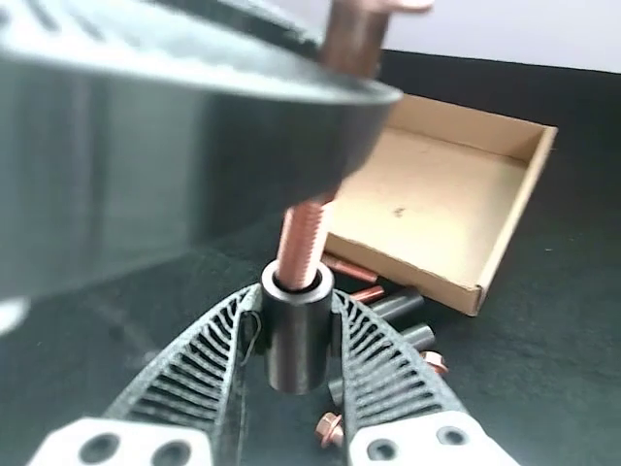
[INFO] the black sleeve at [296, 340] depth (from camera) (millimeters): 122
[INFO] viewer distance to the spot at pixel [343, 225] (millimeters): 379
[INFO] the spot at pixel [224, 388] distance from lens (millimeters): 92
